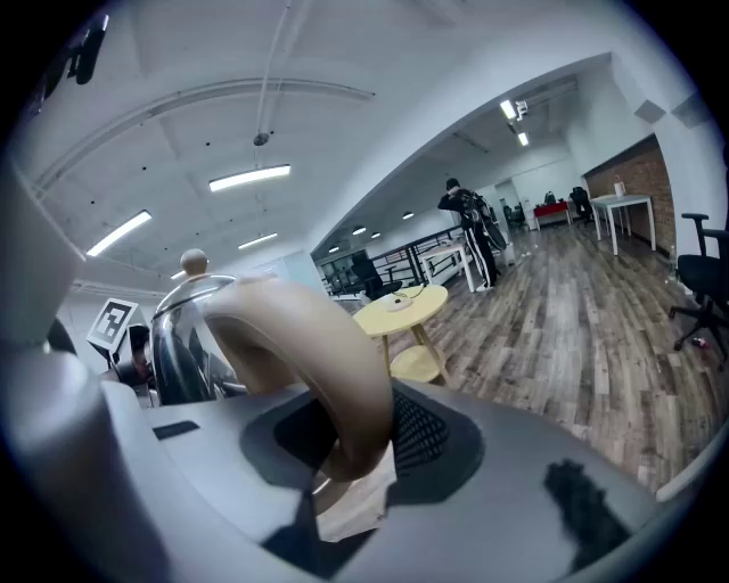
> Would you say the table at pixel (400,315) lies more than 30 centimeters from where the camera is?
Yes.
